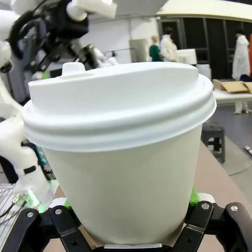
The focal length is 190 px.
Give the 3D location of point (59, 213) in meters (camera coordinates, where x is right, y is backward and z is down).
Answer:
(-0.037, -0.093, 0.048)

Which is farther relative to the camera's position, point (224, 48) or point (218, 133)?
point (224, 48)

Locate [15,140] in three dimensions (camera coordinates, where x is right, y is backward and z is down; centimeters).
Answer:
(-42.0, -63.8, 5.2)

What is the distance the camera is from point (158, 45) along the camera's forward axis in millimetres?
4415

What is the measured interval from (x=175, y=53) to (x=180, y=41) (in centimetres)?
213.2

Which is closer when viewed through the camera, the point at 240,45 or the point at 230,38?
the point at 240,45

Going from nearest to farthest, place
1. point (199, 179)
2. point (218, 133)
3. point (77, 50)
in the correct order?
point (77, 50), point (199, 179), point (218, 133)

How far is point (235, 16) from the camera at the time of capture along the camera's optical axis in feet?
15.924

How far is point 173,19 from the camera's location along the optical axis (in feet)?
17.437

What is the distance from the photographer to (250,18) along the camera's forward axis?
4.746m

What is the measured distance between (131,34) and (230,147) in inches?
189.70

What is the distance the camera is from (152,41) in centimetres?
454.7

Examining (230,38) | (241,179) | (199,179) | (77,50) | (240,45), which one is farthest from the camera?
(230,38)

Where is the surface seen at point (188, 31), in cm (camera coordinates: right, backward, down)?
(200.6, -540.2, -302.8)

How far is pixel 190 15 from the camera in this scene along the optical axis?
5116mm

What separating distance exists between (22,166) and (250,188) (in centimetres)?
184.4

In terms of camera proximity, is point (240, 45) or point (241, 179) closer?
point (241, 179)

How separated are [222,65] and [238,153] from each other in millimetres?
4647

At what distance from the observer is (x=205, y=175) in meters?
0.595

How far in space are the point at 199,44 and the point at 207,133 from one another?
185.74 inches

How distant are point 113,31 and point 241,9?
4453 millimetres

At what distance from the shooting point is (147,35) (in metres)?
5.669

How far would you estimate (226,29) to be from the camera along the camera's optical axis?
5.126m
